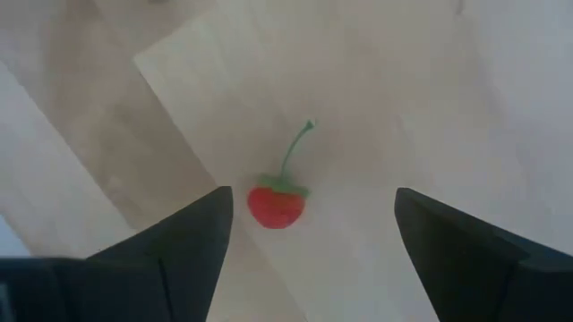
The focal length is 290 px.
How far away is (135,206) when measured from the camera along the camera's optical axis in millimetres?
139

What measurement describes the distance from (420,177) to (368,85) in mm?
52

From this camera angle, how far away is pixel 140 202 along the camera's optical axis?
0.455 ft

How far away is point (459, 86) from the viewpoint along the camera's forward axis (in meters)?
0.137

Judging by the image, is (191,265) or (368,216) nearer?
(191,265)

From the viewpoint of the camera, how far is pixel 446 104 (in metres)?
0.139

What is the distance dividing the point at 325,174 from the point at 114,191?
100 millimetres

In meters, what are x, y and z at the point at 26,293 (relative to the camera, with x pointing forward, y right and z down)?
(0.037, -0.033, 0.017)

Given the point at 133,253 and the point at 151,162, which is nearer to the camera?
the point at 133,253

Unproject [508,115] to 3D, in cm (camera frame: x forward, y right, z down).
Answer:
(14.2, 10.8, -2.2)

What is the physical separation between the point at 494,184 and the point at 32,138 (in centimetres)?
22.1

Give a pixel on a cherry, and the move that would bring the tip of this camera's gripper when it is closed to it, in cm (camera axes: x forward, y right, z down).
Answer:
(276,206), offset (3.1, -1.5, 0.3)

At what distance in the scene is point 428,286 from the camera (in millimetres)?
89

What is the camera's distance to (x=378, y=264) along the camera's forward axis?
15.2 cm

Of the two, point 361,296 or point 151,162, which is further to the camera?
point 361,296

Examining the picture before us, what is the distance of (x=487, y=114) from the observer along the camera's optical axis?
5.55 inches

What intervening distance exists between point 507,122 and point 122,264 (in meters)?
0.168

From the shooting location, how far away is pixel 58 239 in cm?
13.9
